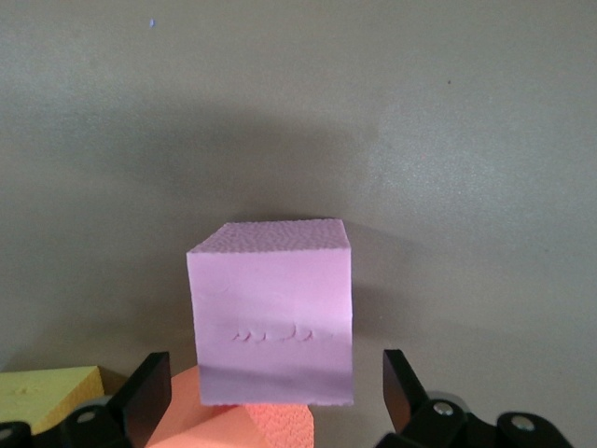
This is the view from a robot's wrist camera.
(1) A curtain drawn across the picture starting from the right side would cover which first, the yellow block at x=47, y=392 or the orange block at x=234, y=420?
Solution: the orange block
(2) Is it true that the yellow block at x=47, y=392 is anywhere but the right half of the image?
Solution: yes
